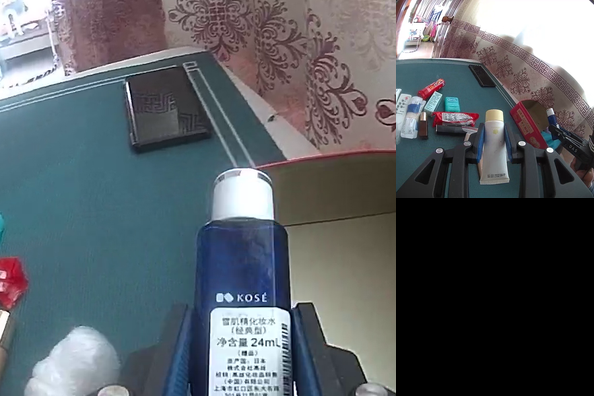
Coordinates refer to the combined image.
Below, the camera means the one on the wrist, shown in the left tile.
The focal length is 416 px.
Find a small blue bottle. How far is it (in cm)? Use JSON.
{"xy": [245, 324], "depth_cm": 10.8}
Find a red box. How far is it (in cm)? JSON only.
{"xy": [383, 263], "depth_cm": 27.2}
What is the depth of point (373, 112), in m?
0.286
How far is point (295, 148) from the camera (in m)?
0.380
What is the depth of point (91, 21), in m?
0.577
